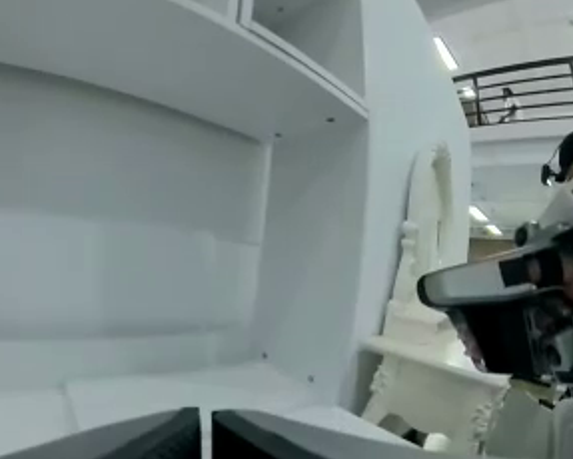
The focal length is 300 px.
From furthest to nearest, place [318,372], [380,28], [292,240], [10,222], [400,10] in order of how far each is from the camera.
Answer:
[400,10]
[380,28]
[292,240]
[318,372]
[10,222]

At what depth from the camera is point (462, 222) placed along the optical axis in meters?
1.936

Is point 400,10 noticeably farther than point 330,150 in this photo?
Yes

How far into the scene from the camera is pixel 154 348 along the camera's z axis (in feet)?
1.570

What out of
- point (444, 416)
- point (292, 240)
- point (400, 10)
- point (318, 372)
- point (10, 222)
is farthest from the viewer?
point (400, 10)

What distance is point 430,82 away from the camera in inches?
60.89

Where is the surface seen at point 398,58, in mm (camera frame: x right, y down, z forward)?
(490, -717, 1224)

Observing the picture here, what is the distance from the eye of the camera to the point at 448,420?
0.806 metres

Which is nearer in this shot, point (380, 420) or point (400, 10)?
point (380, 420)

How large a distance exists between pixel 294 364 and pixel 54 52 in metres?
0.669

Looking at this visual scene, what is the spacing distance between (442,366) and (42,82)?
1.190 meters

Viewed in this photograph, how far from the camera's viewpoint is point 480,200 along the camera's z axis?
5032 mm

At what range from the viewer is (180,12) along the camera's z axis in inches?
11.18

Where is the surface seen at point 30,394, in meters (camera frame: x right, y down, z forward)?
(-0.368, 0.242, 0.300)

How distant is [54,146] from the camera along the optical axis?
0.383 m

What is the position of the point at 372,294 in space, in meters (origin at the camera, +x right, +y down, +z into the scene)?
(0.304, 0.220, 1.052)

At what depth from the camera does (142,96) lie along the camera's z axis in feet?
1.539

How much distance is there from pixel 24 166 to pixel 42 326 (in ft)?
0.850

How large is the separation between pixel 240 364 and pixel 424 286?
1.582 ft

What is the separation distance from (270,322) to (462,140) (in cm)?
205.5

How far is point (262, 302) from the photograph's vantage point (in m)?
0.658

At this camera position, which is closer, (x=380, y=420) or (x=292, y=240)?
(x=292, y=240)

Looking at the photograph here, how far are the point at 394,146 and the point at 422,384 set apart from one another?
32.63 inches
